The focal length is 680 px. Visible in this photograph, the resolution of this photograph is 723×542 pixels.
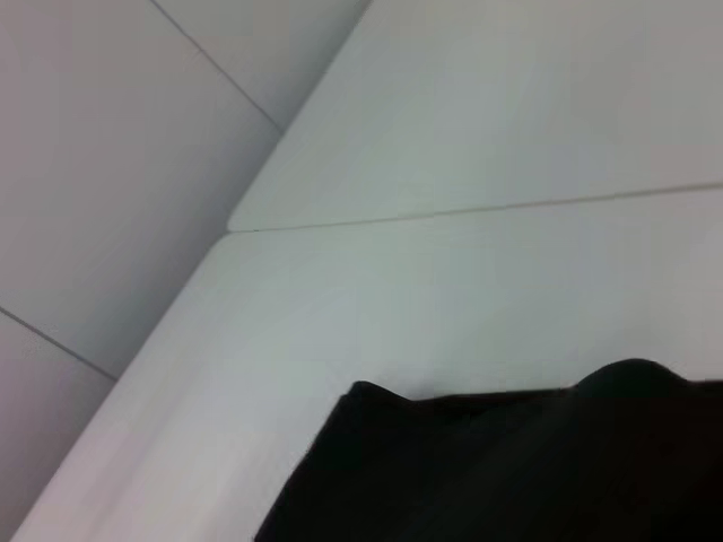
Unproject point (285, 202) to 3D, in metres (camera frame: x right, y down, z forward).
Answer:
(-0.090, -0.076, 0.743)

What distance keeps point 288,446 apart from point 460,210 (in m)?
0.21

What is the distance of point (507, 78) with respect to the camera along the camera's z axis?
59.1cm

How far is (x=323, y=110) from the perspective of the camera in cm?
84.1

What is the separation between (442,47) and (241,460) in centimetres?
46.3

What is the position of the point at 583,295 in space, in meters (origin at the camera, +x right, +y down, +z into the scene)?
(0.120, 0.013, 0.384)

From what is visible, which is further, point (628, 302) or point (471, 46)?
point (471, 46)

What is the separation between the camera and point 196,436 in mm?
567

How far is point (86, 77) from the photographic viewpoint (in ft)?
2.56

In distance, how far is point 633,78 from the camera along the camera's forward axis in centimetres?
47.6

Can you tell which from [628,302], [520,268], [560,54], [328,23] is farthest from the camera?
[328,23]

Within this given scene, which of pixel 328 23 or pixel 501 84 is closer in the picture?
pixel 501 84

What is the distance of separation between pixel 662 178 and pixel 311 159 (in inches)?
17.43

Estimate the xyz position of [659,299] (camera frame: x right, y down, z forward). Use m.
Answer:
(0.148, 0.014, 0.350)

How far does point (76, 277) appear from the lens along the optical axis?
2.632 feet

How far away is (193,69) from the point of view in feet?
2.80

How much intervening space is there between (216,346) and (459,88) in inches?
13.00

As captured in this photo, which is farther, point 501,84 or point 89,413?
point 89,413

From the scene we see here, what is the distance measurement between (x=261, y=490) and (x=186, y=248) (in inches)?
18.77

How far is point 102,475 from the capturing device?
2.083ft

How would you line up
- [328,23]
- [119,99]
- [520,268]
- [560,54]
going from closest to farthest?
[520,268]
[560,54]
[119,99]
[328,23]

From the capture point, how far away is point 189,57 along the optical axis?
2.777ft

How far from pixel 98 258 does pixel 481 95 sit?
0.49m
